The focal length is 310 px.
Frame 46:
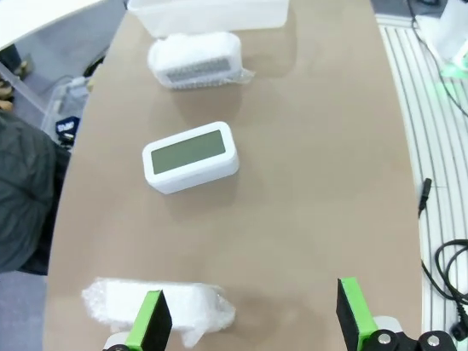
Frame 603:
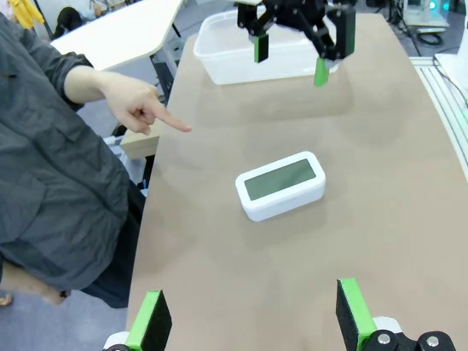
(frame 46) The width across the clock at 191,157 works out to 0.080 m.
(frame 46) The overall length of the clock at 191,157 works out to 0.138 m.
